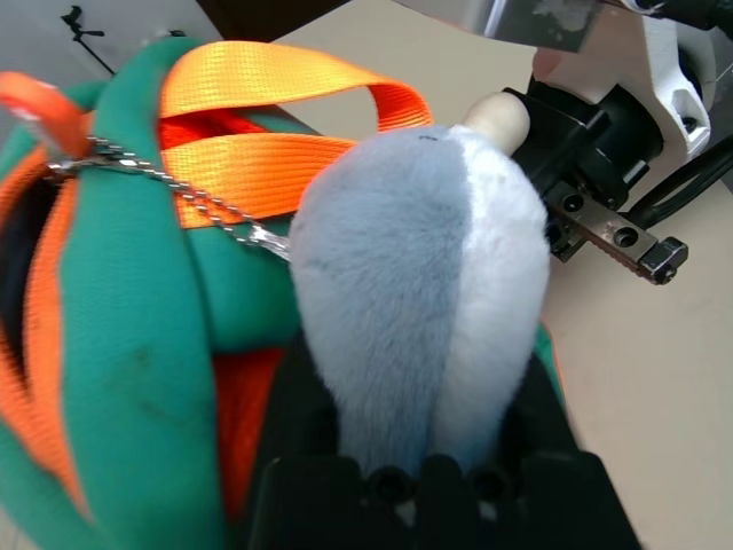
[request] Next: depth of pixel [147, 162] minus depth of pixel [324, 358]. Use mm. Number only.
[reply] 20
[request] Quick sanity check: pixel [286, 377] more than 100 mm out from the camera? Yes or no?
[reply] no
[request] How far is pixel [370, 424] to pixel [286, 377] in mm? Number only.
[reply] 17
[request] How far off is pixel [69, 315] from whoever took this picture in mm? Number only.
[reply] 88
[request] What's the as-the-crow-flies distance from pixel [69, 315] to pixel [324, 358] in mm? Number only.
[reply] 52
